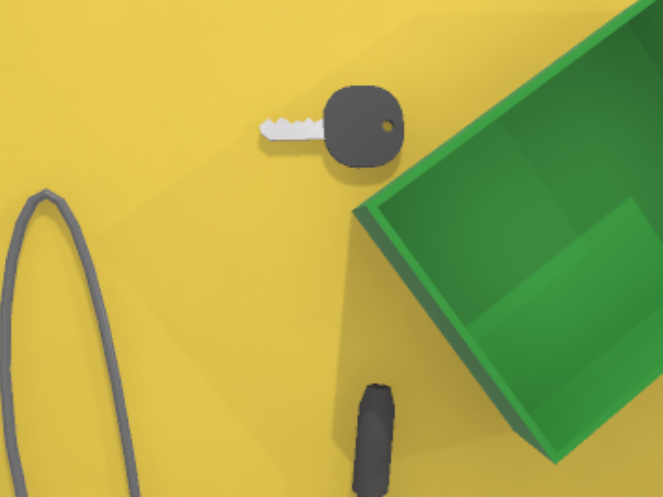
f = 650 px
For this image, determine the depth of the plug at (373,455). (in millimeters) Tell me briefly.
The plug at (373,455) sits about 219 mm away.
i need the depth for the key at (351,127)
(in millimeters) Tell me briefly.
The depth is 227 mm.
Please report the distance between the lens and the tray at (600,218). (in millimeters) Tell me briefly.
It's 234 mm away.
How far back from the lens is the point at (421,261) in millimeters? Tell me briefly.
229 mm, roughly.
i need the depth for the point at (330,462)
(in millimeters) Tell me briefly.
Around 230 mm.
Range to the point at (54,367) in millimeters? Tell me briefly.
Approximately 224 mm.
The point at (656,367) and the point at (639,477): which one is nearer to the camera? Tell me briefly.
The point at (656,367) is the nearer one.
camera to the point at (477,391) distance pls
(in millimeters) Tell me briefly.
234 mm, roughly.
